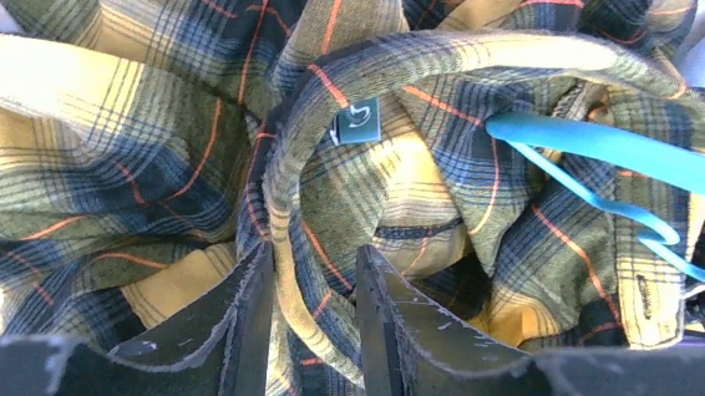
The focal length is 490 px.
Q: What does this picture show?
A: A close-up of crumpled plaid fabric, with dark gripper fingers at the bottom edge and a bright blue object, possibly a hanger, on the right.
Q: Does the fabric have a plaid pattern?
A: Yes, it does.
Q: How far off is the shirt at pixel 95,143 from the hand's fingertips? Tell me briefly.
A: Measured at the fingertips, my distance to the shirt at pixel 95,143 is 10.3 centimeters.
